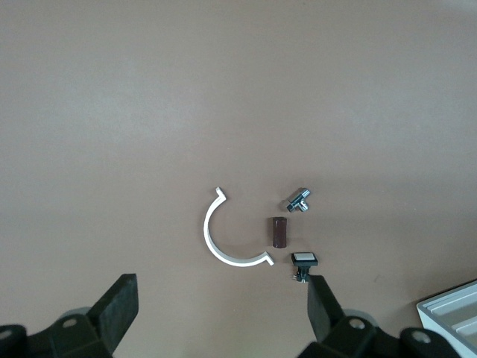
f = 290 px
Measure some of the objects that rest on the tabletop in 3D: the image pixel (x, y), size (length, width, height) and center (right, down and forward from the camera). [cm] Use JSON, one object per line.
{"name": "metal pipe fitting", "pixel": [297, 201], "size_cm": [4.7, 4.4, 1.8], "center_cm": [12.5, 4.4, 60.5]}
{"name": "dark brown cylinder", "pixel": [279, 224], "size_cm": [6.2, 2.7, 2.2], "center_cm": [8.5, 11.0, 61.0]}
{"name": "white curved plastic handle", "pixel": [264, 256], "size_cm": [19.5, 9.2, 2.1], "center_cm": [-1.7, 12.4, 60.9]}

